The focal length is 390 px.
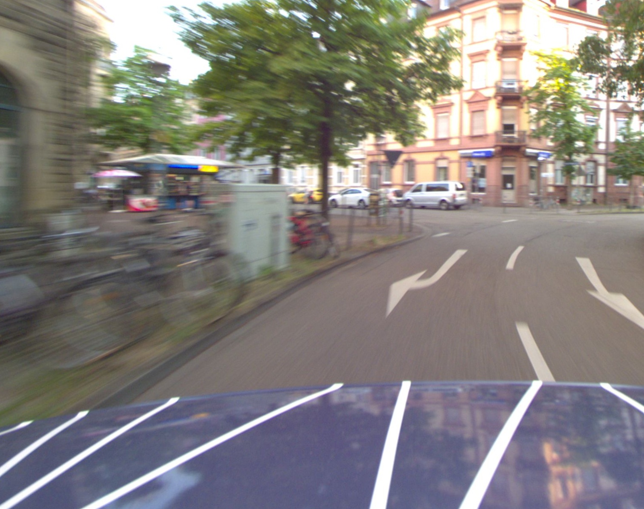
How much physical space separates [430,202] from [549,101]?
1304cm

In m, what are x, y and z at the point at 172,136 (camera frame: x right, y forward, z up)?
(-9.26, 26.73, 7.67)

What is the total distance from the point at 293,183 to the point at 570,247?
3848cm

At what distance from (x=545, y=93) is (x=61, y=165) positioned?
2435cm

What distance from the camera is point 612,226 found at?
47.4 feet

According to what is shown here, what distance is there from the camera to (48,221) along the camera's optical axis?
27.8 ft

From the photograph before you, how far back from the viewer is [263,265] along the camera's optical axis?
6.88 meters

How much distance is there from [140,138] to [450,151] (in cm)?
2242

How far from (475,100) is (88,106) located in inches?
988

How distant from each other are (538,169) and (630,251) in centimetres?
2039

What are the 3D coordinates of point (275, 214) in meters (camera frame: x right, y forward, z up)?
(-0.73, 7.06, 0.71)

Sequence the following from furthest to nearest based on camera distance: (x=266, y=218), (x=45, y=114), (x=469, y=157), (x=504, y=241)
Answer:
(x=469, y=157), (x=504, y=241), (x=45, y=114), (x=266, y=218)

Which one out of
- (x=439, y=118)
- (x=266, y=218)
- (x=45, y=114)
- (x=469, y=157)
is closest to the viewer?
(x=266, y=218)

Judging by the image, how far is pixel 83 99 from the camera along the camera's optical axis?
9049 millimetres

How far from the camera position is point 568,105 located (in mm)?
21004

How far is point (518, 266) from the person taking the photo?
7576 millimetres

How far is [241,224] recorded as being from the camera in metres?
6.18

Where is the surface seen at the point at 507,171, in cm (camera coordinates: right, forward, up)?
(1378, 2599, 594)

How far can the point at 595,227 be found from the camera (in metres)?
14.3

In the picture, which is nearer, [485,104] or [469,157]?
[485,104]

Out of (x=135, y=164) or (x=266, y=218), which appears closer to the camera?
(x=266, y=218)

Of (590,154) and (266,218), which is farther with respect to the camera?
(590,154)

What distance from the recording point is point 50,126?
8268mm
